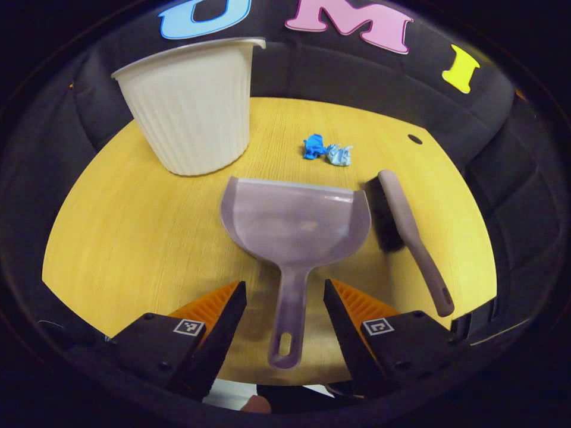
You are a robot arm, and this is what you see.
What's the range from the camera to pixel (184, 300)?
15.9 cm.
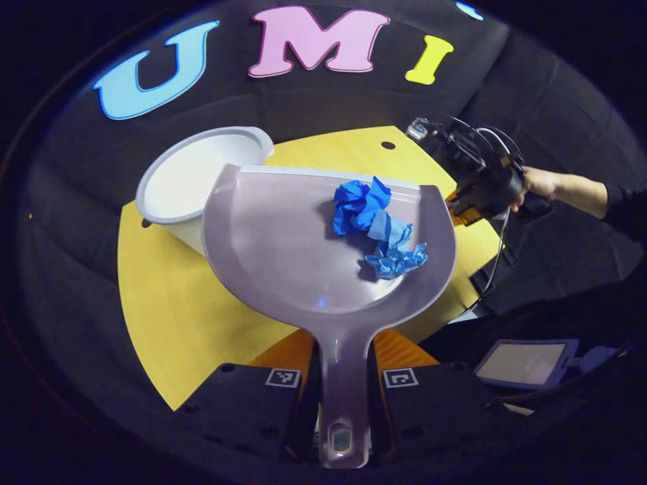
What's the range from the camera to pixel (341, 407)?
7.3 cm.
